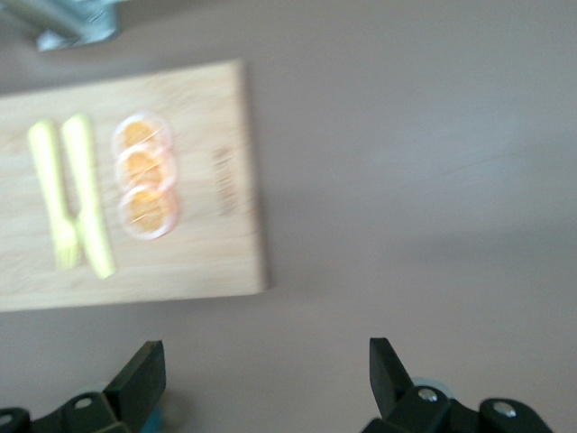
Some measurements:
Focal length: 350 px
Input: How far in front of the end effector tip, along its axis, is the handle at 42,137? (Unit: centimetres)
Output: That'd be 21.6 centimetres.
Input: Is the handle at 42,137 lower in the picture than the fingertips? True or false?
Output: False.
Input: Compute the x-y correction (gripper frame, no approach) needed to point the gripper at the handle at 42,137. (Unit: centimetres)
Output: It's 24.7 centimetres to the left and 12.0 centimetres up.
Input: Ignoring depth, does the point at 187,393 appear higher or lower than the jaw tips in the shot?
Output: In the shot, the point at 187,393 appears lower than the jaw tips.
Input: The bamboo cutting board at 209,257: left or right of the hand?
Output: Left, that's it.
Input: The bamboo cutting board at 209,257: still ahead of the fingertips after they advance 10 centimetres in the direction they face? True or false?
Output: true
